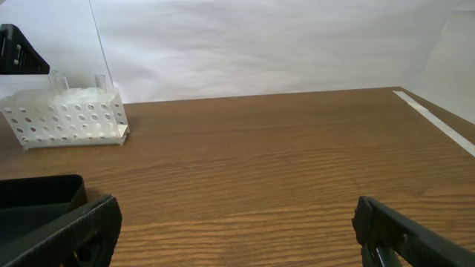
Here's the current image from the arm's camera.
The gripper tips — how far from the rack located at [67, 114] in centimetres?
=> Roughly 43.5 centimetres
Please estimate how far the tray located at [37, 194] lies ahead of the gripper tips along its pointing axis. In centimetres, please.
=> Roughly 16.5 centimetres
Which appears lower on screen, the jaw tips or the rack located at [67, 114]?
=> The jaw tips
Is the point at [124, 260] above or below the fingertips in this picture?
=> Below
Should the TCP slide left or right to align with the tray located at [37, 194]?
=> Left
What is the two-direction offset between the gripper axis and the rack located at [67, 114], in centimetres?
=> 29.7 centimetres to the left, 9.1 centimetres down
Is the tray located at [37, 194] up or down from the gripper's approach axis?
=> Down
